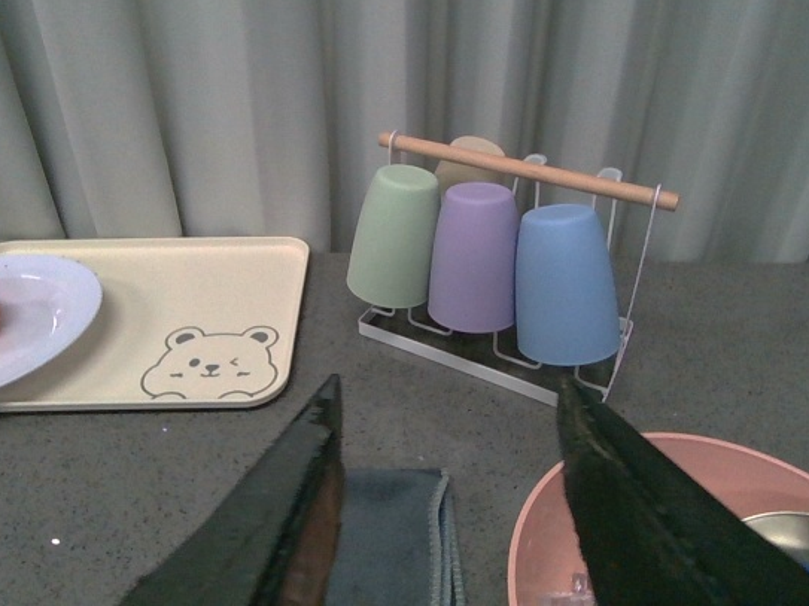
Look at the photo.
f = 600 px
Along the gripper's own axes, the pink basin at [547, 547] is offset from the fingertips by 7.5 cm right, 22.0 cm down and 11.7 cm forward.
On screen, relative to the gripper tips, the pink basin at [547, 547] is lower.
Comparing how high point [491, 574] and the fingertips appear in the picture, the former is lower.
